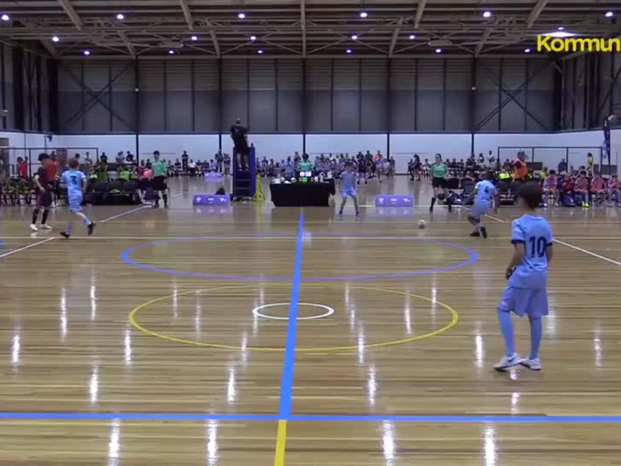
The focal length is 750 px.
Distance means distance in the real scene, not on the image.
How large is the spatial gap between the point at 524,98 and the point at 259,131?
19.1 m

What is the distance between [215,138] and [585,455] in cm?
5014

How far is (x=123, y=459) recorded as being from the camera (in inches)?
193

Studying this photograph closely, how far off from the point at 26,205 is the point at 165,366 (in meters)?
21.4

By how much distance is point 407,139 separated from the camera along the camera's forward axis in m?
54.1

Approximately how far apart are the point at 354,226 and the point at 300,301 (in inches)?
400

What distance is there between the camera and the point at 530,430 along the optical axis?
5.49 metres

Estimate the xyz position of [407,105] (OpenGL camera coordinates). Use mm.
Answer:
(6923, 9112, -54162)

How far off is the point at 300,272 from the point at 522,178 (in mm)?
12272

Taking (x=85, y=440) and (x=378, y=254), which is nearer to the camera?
(x=85, y=440)

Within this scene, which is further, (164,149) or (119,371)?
(164,149)

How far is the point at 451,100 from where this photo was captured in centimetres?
5411

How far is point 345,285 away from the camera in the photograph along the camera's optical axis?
11.4 meters

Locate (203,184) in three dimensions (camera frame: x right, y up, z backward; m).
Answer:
(-6.13, 2.80, -42.88)

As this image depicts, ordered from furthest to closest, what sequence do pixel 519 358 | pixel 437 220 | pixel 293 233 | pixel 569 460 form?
pixel 437 220, pixel 293 233, pixel 519 358, pixel 569 460

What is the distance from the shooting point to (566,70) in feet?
173

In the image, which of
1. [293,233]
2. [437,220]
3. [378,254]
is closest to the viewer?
[378,254]

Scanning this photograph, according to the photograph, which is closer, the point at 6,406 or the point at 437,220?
the point at 6,406

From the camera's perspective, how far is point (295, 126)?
178ft

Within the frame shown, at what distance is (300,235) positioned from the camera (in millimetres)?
17892

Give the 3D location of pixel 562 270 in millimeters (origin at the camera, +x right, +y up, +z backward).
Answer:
(4229, -636, -12778)

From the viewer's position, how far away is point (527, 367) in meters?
7.06

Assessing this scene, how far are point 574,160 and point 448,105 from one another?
9717 mm
